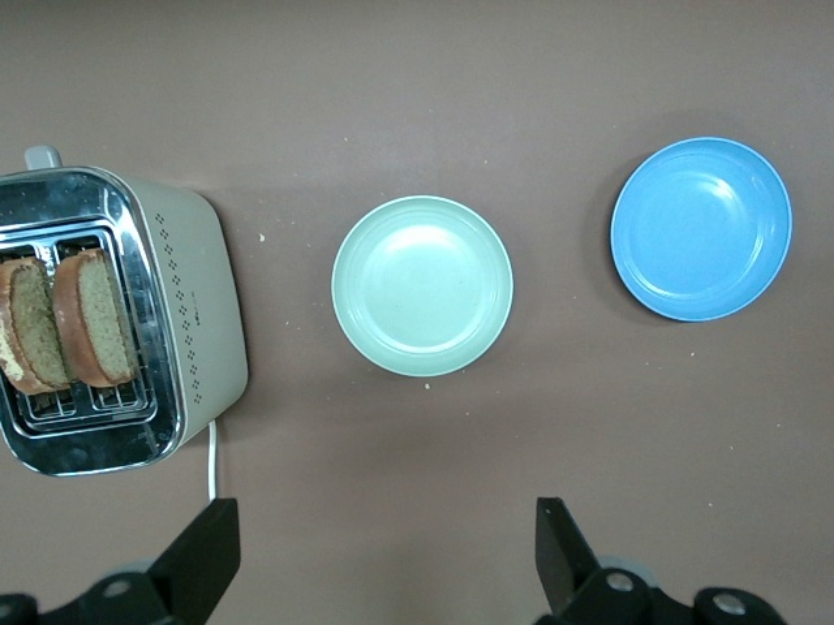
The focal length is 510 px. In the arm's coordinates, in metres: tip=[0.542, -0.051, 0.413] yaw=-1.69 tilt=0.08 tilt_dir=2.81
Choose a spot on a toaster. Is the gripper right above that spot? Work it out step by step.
Toaster: pixel (160, 235)
Going straight down, the gripper lands at: (418, 312)
Offset right in the image ≈ -0.210 m
Offset up in the image ≈ 0.092 m
Image right, in the arm's axes = (cos(yaw), sin(yaw)) = (cos(-1.69), sin(-1.69)) = (-0.119, -0.993)
Image up, in the arm's axes = (-sin(yaw), cos(yaw)) = (0.993, -0.119)
Move = offset right × image right + offset up × image up = -0.210 × (-0.119, -0.993) + 0.092 × (0.993, -0.119) = (0.116, 0.198) m
Goal = tip + move = (0.542, -0.051) + (0.116, 0.198) = (0.658, 0.147) m
Distance to move = √(0.116² + 0.198²) = 0.229 m
Lined up (within 0.02 m)? 0.229 ≥ 0.02, so no
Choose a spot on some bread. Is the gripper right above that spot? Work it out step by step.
Bread: pixel (30, 348)
Going straight down, the gripper lands at: (418, 312)
Offset right in the image ≈ -0.280 m
Offset up in the image ≈ 0.011 m (as if seen from straight overhead; perspective puts the point's pixel below the landing spot)
Image right, in the arm's axes = (cos(yaw), sin(yaw)) = (cos(-1.69), sin(-1.69)) = (-0.119, -0.993)
Image up, in the arm's axes = (-sin(yaw), cos(yaw)) = (0.993, -0.119)
Move = offset right × image right + offset up × image up = -0.280 × (-0.119, -0.993) + 0.011 × (0.993, -0.119) = (0.044, 0.277) m
Goal = tip + move = (0.542, -0.051) + (0.044, 0.277) = (0.586, 0.226) m
Distance to move = √(0.044² + 0.277²) = 0.280 m
Lined up (within 0.02 m)? 0.280 ≥ 0.02, so no
